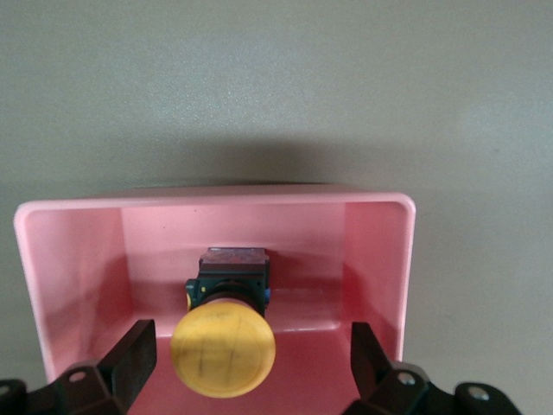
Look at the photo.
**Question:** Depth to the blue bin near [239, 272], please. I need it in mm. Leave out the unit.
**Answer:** can't see any blue bin

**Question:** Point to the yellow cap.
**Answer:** [223, 350]

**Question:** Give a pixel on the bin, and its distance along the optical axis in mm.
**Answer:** [217, 197], 124mm

